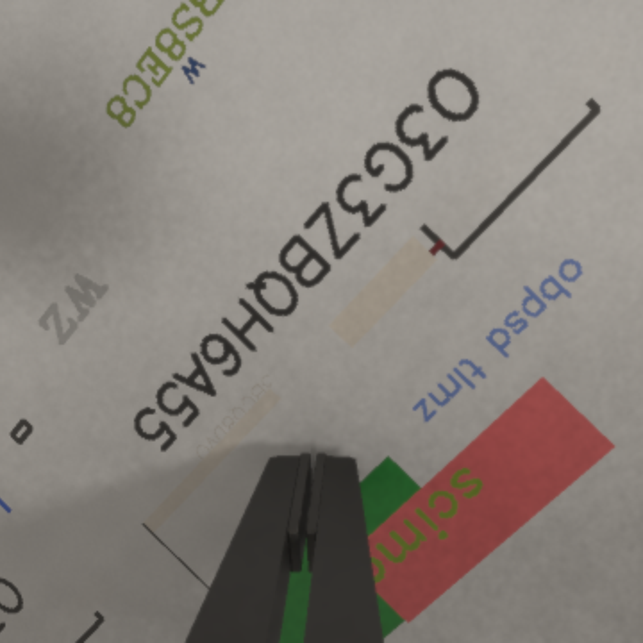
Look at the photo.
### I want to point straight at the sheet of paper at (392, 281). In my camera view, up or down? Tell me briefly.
Up, in the image.

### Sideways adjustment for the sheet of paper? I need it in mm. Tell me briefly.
Should be 14mm to the right.

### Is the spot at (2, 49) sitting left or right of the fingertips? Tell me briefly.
Going by the photo, left.

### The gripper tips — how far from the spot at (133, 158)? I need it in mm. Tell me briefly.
I'd put it at 64mm.

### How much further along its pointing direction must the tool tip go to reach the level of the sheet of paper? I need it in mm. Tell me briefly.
Roughly 12mm ahead of the tips.

